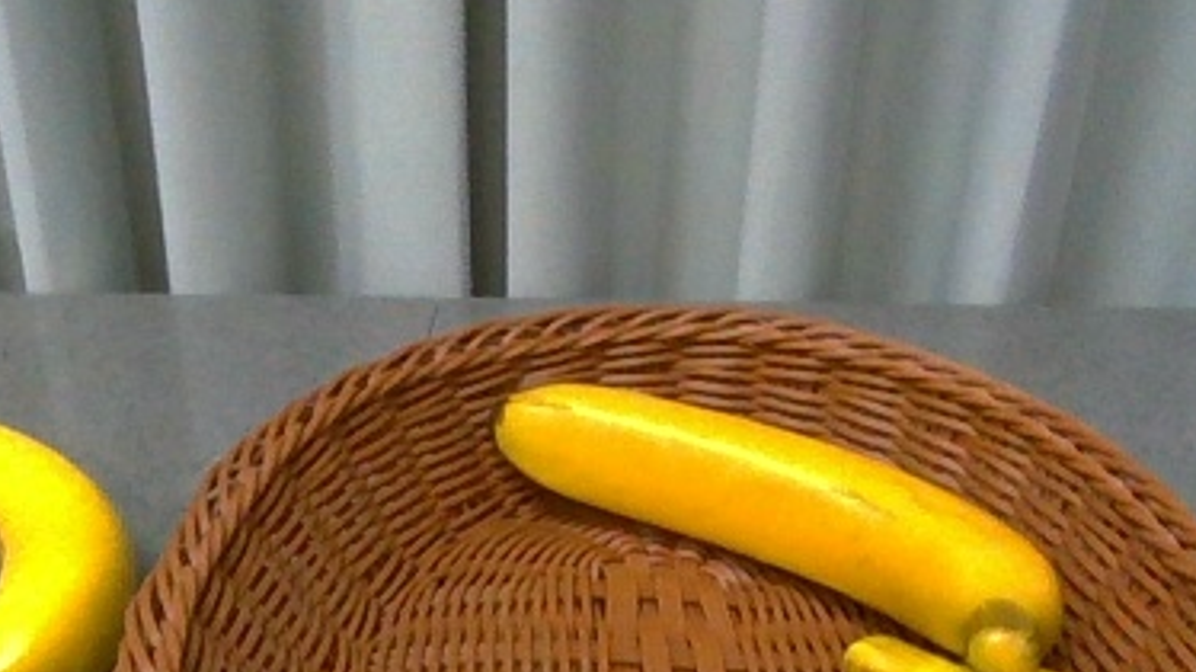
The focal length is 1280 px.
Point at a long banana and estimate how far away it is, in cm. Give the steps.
Location: (836, 516)
Opposite edges: (764, 558), (816, 441)
Size in pixels = sqrt((816 - 764)**2 + (558 - 441)**2) = 128 px
Actual size ~ 3.8 cm
Distance from the camera = focal length * actual size / size in pixels = 1280 * 3.8 / 128 = 38.0 cm
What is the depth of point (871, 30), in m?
0.59
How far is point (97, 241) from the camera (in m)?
0.65
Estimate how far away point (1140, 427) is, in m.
0.51
